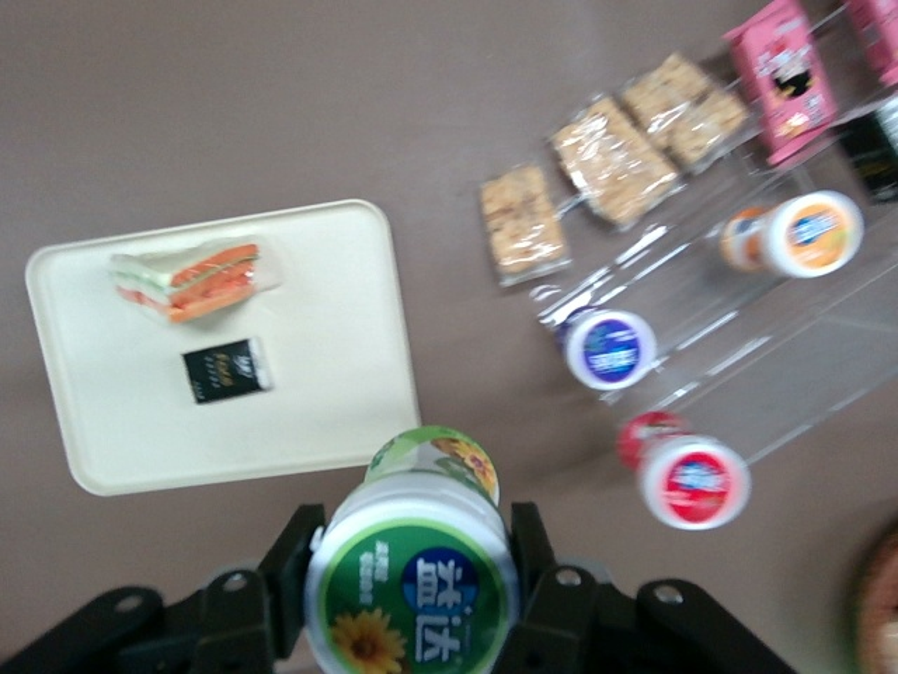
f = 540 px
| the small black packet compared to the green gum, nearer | the green gum |
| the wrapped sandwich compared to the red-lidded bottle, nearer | the red-lidded bottle |
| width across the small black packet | 0.053 meters |
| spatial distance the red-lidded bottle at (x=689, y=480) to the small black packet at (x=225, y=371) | 0.429 meters |
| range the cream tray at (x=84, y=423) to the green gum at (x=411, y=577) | 0.594 meters |
